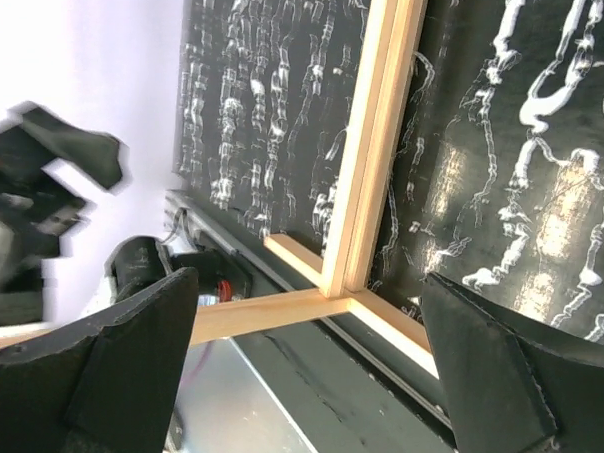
Q: please estimate depth for point <369, 333>
A rough figure will do.
A: 0.33 meters
Q: Is point <454, 105> farther from the camera than point <87, 84>, or is it the other way around?
A: Point <87, 84>
Q: What's the camera's distance to point <556, 198>? A rough figure will do.
A: 0.20 meters
